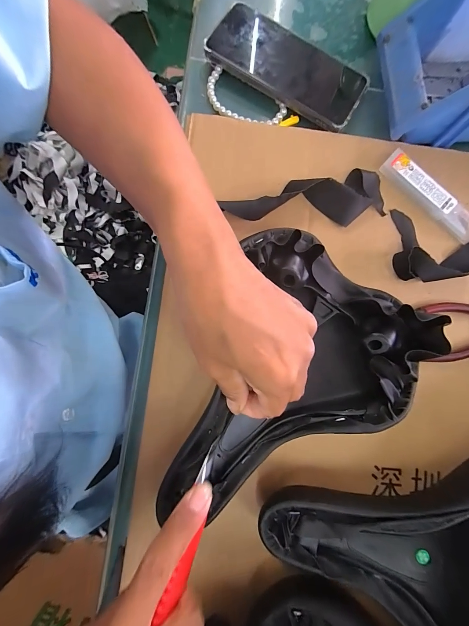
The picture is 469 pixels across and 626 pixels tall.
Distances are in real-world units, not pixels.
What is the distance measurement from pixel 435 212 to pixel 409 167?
0.168ft

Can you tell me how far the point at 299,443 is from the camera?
0.25 metres

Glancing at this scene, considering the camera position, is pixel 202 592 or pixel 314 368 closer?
pixel 314 368

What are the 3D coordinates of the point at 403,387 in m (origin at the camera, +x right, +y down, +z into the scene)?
(0.128, 0.056, 0.198)

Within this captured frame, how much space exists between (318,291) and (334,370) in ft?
0.21

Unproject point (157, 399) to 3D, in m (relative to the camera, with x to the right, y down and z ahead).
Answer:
(-0.066, 0.076, 0.242)

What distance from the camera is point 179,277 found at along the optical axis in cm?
13.7

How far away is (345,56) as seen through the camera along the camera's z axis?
28.7 cm

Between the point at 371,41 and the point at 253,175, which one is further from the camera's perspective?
the point at 371,41

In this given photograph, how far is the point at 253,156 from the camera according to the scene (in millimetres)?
258

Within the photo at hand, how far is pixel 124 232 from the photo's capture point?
3.205 ft

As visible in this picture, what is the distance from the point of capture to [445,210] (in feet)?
0.82

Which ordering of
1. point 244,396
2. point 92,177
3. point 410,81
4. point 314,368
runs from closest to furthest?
point 244,396 → point 314,368 → point 410,81 → point 92,177

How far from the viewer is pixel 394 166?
0.829ft

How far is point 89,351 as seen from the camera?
0.932ft

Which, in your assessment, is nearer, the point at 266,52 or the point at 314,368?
the point at 314,368

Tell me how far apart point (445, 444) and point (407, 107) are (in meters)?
0.32

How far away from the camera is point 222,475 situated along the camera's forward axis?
0.21 meters

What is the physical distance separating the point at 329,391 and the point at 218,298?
5.17 inches

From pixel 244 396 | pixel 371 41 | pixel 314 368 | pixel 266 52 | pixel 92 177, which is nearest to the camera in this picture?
pixel 244 396

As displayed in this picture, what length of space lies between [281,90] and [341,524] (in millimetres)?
387

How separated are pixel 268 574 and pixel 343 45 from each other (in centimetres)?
53.4

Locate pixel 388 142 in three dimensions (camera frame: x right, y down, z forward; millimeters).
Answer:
(157, -172, 260)
